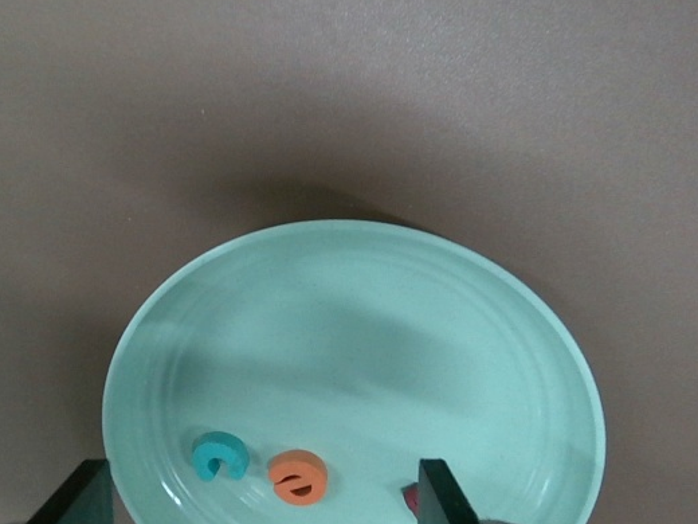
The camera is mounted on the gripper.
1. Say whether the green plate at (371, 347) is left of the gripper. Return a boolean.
false
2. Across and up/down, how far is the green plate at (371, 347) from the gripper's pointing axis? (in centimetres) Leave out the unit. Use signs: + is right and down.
(4.0, -2.7)
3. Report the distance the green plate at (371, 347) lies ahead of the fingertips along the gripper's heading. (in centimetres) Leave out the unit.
5.3
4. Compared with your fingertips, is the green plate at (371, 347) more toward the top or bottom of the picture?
top
